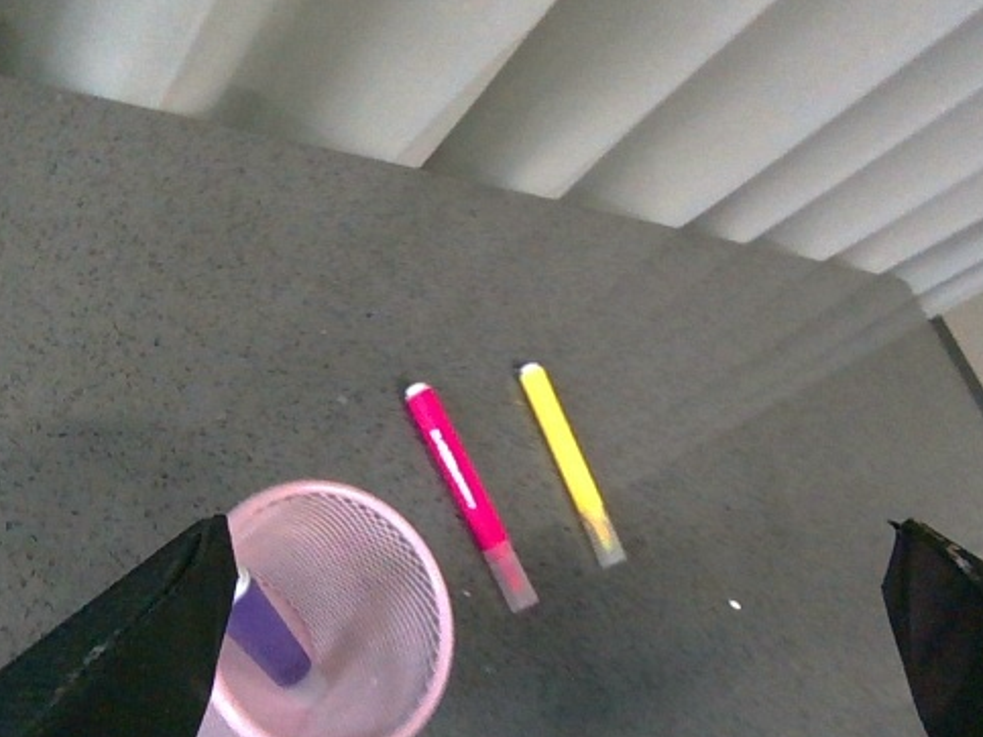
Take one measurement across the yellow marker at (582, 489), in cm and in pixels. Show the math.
Actual span ≈ 13.2 cm
Opposite edges: (528, 365), (615, 563)
Apparent span = √((615 - 528)² + (563 - 365)²) = 216 px
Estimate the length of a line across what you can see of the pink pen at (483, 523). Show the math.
Actual span ≈ 13.3 cm
Opposite edges: (415, 386), (526, 608)
Apparent span = √((526 - 415)² + (608 - 386)²) = 248 px
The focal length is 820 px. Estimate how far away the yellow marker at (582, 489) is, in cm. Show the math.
Depth = focal length · actual span / apparent span = 820 · 13.2 / 216 = 50.1 cm
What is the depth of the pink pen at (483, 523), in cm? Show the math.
Depth = focal length · actual span / apparent span = 820 · 13.3 / 248 = 44.0 cm
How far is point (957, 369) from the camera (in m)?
1.04
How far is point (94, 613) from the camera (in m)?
0.08
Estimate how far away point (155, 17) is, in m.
0.39
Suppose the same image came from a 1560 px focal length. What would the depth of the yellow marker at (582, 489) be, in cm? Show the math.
Depth = focal length · actual span / apparent span = 1560 · 13.2 / 216 = 95.3 cm
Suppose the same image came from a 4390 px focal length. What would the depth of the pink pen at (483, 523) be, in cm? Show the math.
Depth = focal length · actual span / apparent span = 4390 · 13.3 / 248 = 235.4 cm
